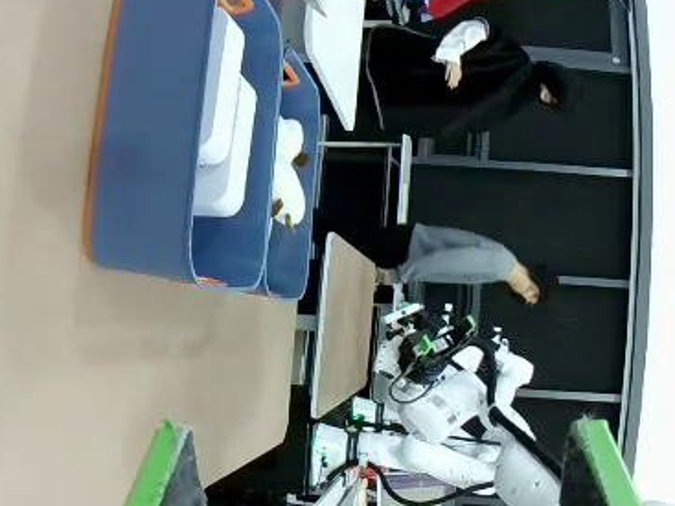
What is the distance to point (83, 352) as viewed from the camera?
50.1cm

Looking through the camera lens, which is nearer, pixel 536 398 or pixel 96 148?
pixel 96 148

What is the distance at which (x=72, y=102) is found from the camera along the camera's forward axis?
467 millimetres

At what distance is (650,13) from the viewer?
408.8 centimetres

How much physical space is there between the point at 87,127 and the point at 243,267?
0.223 meters

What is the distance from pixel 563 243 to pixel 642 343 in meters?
0.840

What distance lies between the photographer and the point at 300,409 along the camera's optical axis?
206.0 cm

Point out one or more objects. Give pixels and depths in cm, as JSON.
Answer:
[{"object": "basket", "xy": [144, 115], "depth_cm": 48.4}]

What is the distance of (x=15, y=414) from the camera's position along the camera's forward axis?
0.411 metres

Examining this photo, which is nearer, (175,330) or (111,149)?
(111,149)

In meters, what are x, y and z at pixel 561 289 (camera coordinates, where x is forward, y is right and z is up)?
(4.215, 1.473, -0.242)

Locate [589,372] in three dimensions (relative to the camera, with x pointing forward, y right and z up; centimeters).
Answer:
(412.9, 165.4, -78.7)

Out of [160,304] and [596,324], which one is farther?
[596,324]

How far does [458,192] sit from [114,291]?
3996 millimetres

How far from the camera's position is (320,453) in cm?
214.5

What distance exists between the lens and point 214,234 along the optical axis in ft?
2.183

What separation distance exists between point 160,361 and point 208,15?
1.119 feet

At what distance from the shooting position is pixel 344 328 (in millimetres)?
2400
